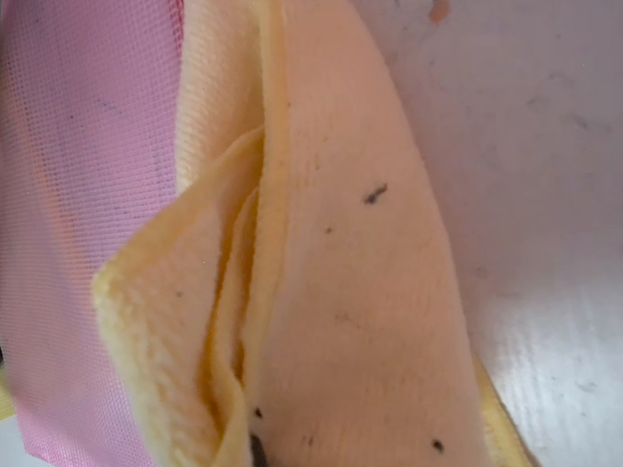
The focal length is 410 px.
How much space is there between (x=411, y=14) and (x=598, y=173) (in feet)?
0.210

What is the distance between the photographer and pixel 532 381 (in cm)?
13.6

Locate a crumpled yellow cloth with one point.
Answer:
[342, 273]

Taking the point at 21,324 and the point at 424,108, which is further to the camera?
the point at 21,324

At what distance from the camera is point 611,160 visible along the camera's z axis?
11.7 cm

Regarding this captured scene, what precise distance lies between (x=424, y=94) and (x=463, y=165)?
0.023 meters

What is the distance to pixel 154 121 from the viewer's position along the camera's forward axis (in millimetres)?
172

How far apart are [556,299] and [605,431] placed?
0.037 m

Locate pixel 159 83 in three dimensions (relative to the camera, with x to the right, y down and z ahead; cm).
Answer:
(-6.5, -6.0, 16.6)

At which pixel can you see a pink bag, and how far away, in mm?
[82,113], 191 mm

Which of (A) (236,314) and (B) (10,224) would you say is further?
(B) (10,224)

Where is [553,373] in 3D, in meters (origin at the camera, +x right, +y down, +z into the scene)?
(0.069, 0.038, 0.133)

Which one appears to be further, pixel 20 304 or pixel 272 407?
pixel 20 304

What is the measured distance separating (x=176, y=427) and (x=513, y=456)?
0.364 ft

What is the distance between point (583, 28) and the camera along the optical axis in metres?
0.114

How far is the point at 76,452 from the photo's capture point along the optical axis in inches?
10.42

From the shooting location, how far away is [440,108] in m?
0.129

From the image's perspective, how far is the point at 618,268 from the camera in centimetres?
12.2

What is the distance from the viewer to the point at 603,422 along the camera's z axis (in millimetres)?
130
